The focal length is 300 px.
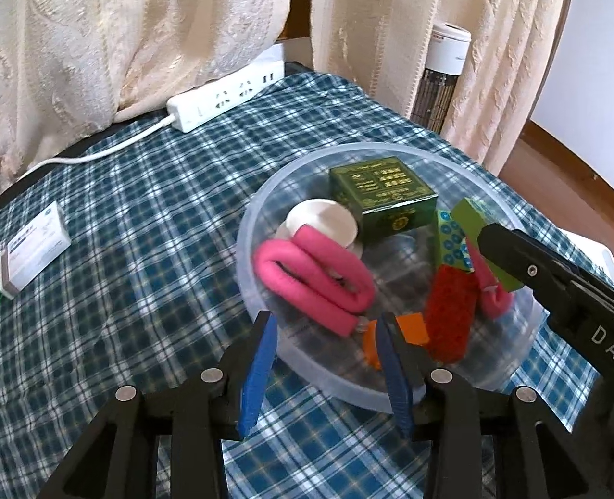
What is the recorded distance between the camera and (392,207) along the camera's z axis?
19.7 cm

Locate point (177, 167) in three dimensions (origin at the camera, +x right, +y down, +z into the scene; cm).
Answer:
(-13.8, -8.6, 28.4)

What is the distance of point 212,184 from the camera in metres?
0.265

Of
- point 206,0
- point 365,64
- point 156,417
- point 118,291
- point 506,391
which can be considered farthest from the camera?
point 365,64

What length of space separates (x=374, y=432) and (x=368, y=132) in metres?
0.299

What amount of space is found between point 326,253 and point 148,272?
0.461 feet

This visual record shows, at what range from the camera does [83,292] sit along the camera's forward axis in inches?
7.67

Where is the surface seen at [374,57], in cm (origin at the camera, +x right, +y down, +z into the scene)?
(11.5, -33.7, 43.4)

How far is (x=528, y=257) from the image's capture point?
4.14 inches

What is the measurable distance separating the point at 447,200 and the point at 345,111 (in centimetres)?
18.4

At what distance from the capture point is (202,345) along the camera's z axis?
0.177 metres

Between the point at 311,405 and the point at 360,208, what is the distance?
0.130 metres

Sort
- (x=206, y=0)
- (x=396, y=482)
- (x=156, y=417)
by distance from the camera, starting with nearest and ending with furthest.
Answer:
(x=156, y=417), (x=396, y=482), (x=206, y=0)

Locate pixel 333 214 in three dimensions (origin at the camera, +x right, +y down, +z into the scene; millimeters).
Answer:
(19, -25, 212)

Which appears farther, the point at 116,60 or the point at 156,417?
the point at 116,60

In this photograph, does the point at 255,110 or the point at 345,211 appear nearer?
the point at 345,211

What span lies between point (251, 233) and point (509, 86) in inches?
45.55

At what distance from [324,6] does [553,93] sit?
218.4 centimetres

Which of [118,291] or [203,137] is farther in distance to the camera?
[203,137]

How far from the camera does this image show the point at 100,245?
223mm

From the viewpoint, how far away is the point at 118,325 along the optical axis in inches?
7.09

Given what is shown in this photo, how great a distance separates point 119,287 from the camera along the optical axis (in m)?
0.200

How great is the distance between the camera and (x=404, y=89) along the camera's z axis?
458 millimetres
